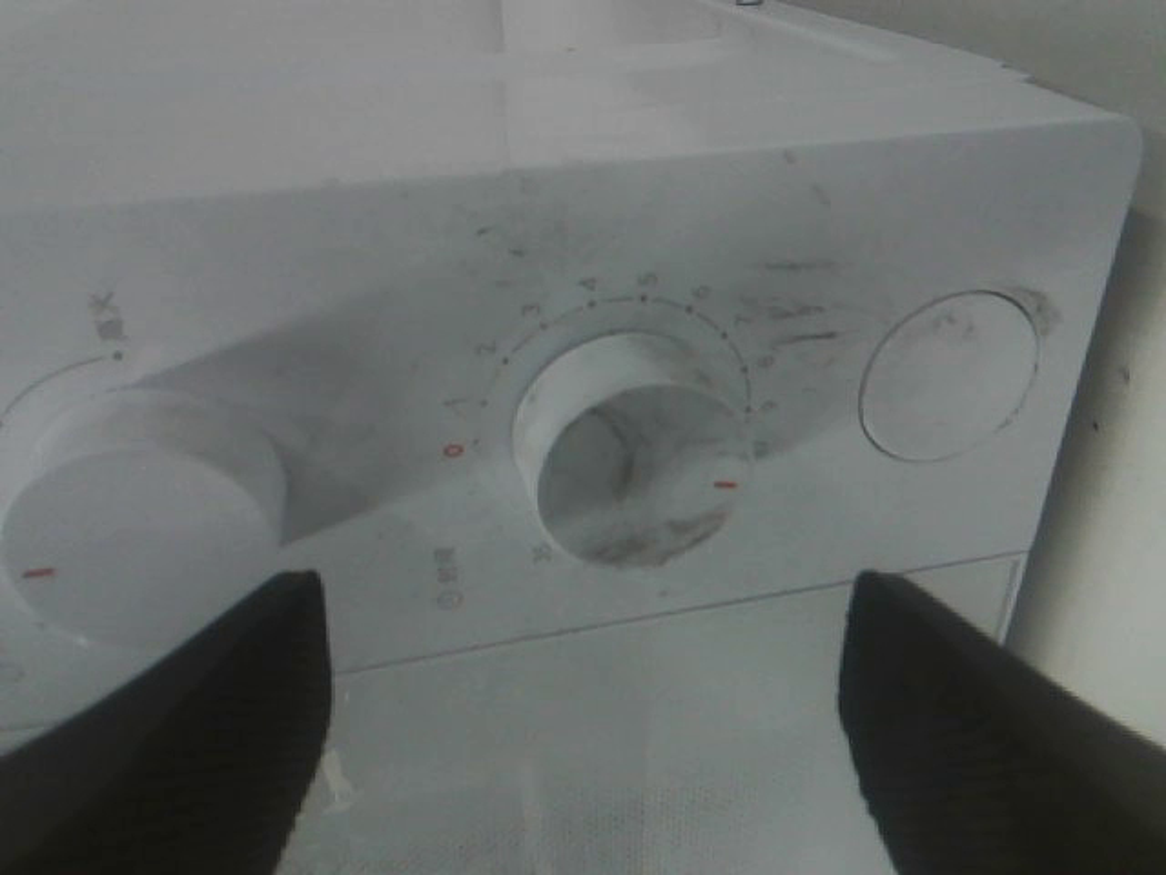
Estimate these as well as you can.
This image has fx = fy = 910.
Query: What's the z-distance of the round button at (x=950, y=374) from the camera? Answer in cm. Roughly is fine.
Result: ~17 centimetres
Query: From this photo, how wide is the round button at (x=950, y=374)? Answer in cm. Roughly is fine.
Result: ~3 centimetres
